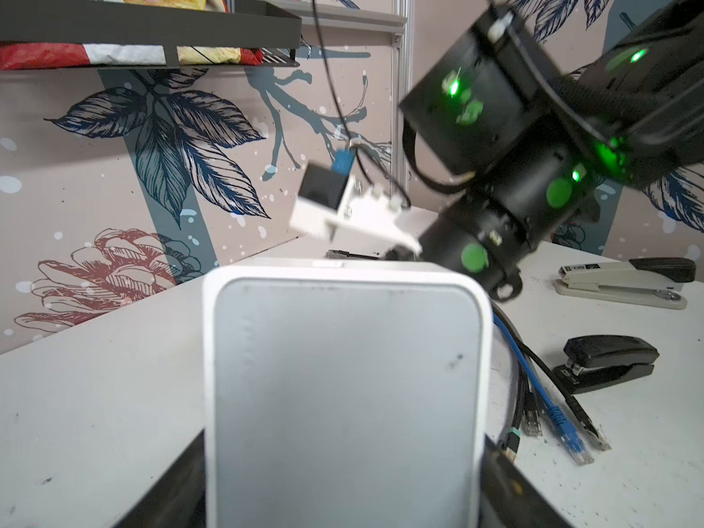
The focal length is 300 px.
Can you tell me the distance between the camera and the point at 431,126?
0.18 metres

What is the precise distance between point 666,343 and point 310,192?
0.47 metres

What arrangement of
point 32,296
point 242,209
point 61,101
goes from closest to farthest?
point 61,101 < point 32,296 < point 242,209

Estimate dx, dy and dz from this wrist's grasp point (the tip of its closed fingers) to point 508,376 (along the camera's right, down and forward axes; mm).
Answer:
(179, 69, 248)

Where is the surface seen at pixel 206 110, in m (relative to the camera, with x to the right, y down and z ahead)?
(-0.270, -0.266, 0.530)

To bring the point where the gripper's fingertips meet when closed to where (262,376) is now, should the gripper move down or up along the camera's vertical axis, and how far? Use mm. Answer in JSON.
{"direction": "up", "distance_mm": 24}

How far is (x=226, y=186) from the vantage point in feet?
1.95

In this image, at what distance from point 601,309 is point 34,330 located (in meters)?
0.85

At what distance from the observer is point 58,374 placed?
0.36 m

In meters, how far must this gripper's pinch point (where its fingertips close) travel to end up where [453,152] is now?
0.16

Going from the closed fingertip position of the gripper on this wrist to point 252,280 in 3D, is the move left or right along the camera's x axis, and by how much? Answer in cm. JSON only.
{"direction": "left", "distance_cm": 1.8}

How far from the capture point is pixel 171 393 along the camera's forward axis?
335 mm

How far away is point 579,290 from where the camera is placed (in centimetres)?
46.0

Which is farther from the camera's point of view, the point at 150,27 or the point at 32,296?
the point at 32,296

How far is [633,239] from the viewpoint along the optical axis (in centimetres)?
58.1

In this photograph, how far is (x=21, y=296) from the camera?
426 mm

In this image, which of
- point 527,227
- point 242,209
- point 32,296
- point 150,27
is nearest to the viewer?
point 527,227

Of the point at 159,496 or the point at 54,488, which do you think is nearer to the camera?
the point at 159,496

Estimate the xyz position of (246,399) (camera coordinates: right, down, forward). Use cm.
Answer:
(-2.5, 3.0, 6.9)

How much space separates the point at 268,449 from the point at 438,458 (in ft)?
0.13

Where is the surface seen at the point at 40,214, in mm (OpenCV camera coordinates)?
(-465, -68, 418)

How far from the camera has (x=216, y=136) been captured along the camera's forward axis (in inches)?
21.84

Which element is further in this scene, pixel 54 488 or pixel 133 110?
pixel 133 110

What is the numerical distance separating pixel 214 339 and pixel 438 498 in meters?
0.06

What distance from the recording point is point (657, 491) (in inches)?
9.77

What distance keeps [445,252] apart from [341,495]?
0.472 ft

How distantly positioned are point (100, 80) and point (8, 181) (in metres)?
0.18
